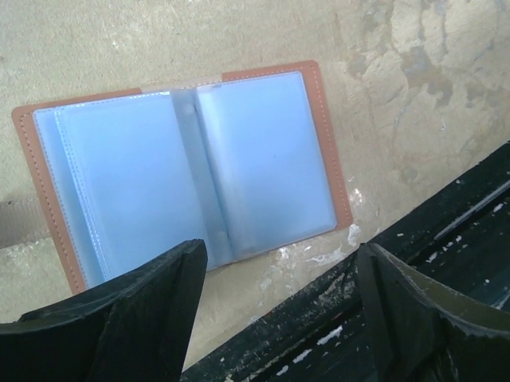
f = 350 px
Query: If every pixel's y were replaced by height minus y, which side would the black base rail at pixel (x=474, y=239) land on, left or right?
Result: right
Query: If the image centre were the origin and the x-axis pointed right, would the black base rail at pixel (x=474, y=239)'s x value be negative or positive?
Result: positive
